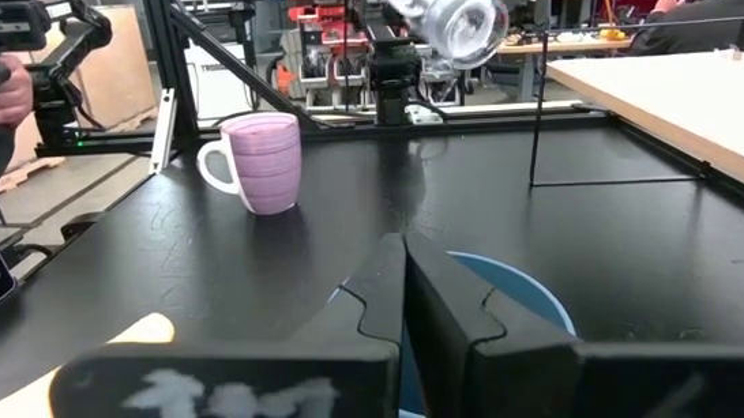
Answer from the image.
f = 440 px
Should a stitched panorama frame go on the left or right edge to reveal more space on the side of the gripper opposite the light purple mug located at (260, 143)?
Right.
If I tell someone to run a cable straight from the camera to one object, which needs more cable, the light purple mug located at (260, 143) or the blue cup located at (523, 289)?
The light purple mug.
From the camera's view, which side of the light purple mug located at (260, 143) should you push, right or left, to slide it toward the blue cup located at (523, 289)?
Left.
To drag a selection box from the center of the light purple mug located at (260, 143) to the center of the blue cup located at (523, 289) in top-origin pixel coordinates, would the y displacement be negative or positive?
Positive.
To blur out the blue cup located at (523, 289) for privacy, which half of the image should I blur, left or right?
Right.
